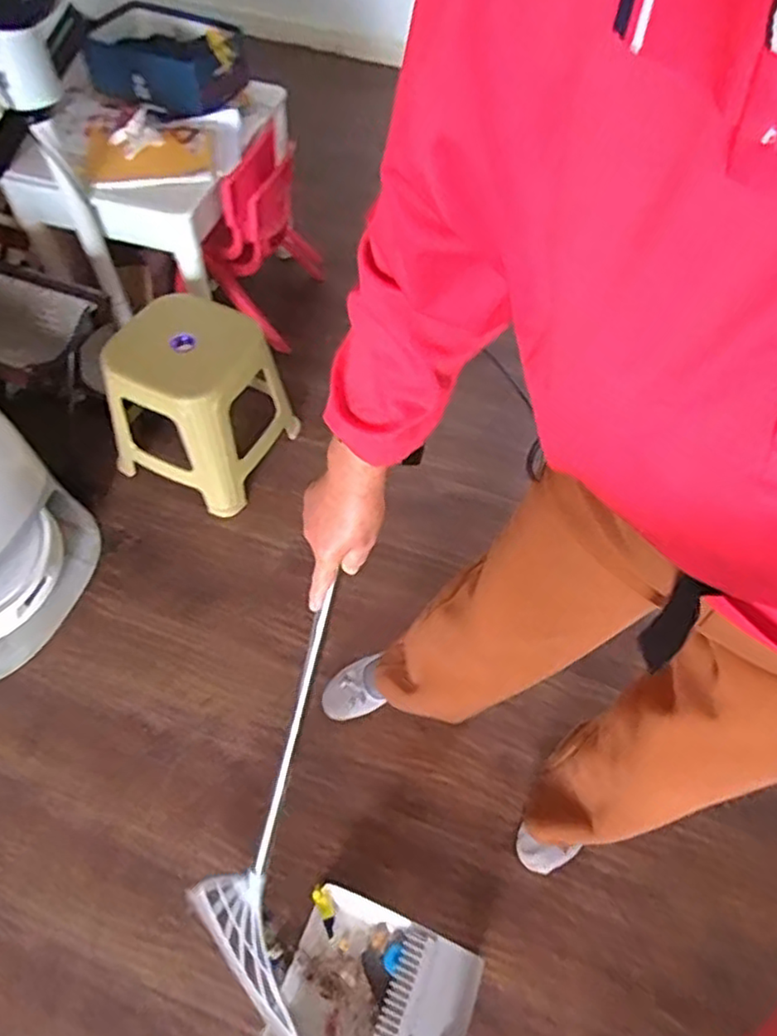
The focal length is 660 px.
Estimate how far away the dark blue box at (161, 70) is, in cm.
127.8
